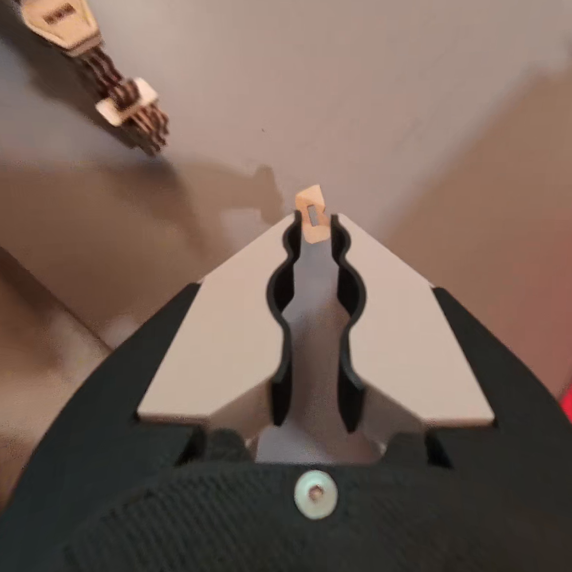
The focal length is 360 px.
- How far from pixel (365, 135) is pixel (570, 396)?
a) 18.2 cm
b) 8.2 cm
c) 12.2 cm
- a
- Is pixel (183, 357) less than 5 cm away from where the picture was taken?
a) Yes
b) No
- b
- In this picture, how far from the camera is pixel (365, 135)?
a) 5.8 cm
b) 10.1 cm
c) 17.6 cm
d) 3.4 cm
- c
- Pixel (347, 454) and pixel (44, 324): which is further from the camera?
a) pixel (44, 324)
b) pixel (347, 454)
- a
